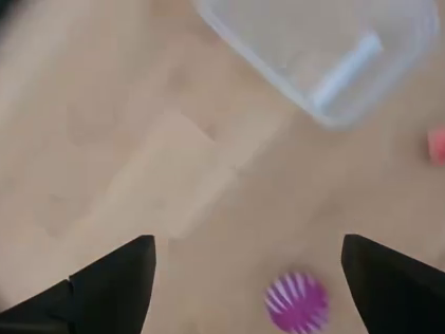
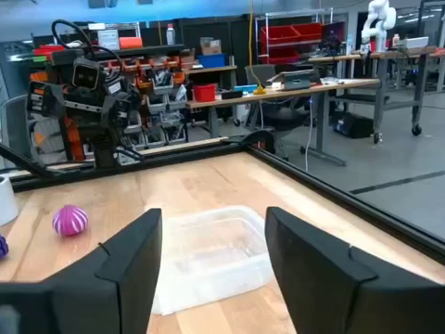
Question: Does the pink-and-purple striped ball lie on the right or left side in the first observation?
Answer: Right

